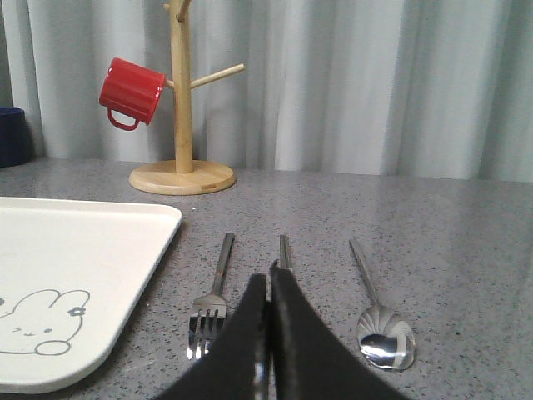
Which is nearer the gripper: the spoon at (386, 337), or the white plate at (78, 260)?
=> the spoon
to point at the fork at (208, 312) how must the gripper move in left right and up down
=> left by 0.041 meters and down by 0.103 meters
would 0.2 meters of forward travel leave the gripper short of the fork at (208, 312)
=> no
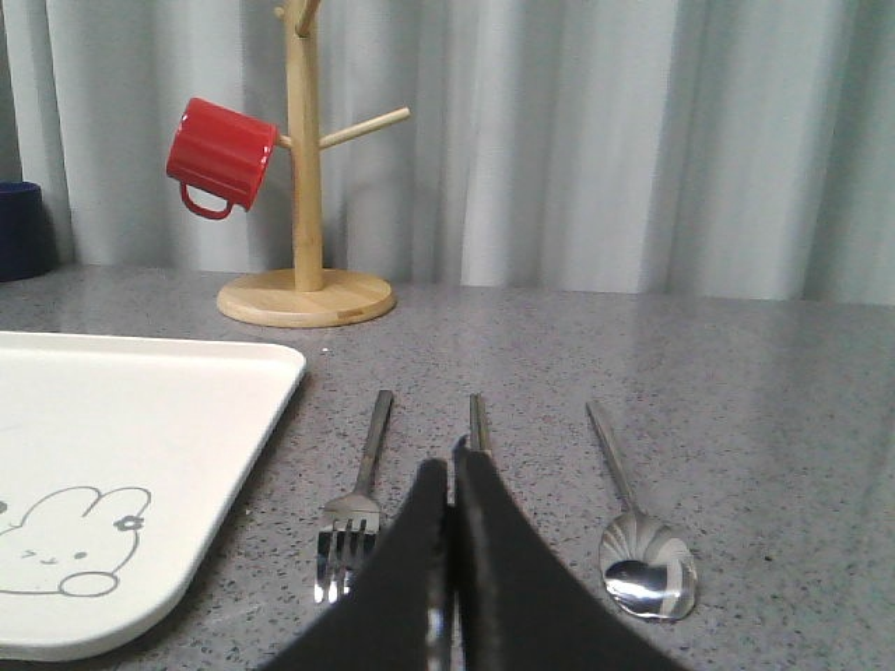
Which is nearer the gripper: the white plate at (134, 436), or the spoon at (648, 566)?
=> the spoon
to point at the fork at (353, 516) how must the gripper move in left right and up down
=> left by 0.041 meters and down by 0.104 meters
would 0.09 meters of forward travel leave the gripper short of the fork at (353, 516)
=> yes
